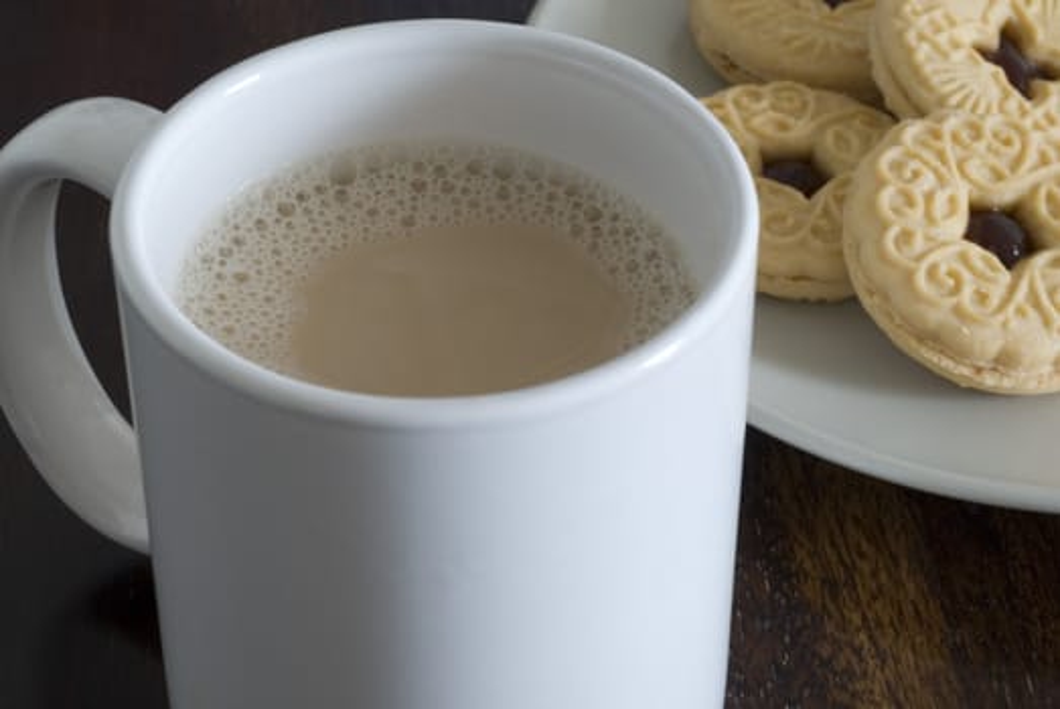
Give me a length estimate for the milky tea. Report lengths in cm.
8 cm

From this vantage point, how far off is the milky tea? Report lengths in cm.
39 cm

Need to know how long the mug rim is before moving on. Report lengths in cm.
8 cm

